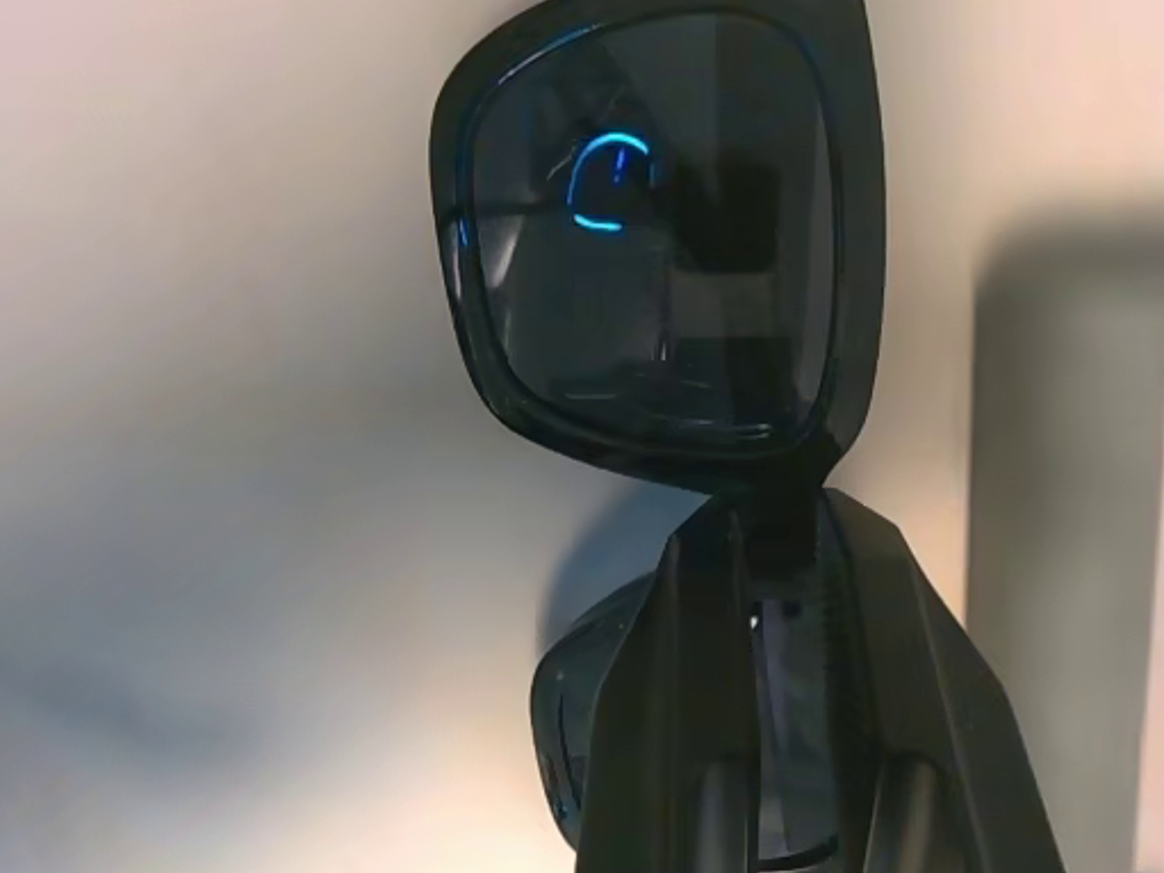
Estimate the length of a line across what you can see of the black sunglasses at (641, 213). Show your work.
Physical size ≈ 5.8 cm
Edge pixels: (438, 234), (882, 189)
Size in the image = √((882 − 438)² + (234 − 189)²) = 446 px
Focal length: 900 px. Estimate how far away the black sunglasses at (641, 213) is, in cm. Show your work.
Depth = focal length × physical size ÷ size in the image = 900 × 5.8 ÷ 446 = 11.7 cm
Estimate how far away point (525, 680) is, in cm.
15.9
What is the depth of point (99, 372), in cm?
12.9
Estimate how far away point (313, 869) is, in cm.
15.1
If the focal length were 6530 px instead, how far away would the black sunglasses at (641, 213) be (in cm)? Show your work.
Depth = focal length × physical size ÷ size in the image = 6530 × 5.8 ÷ 446 = 84.9 cm
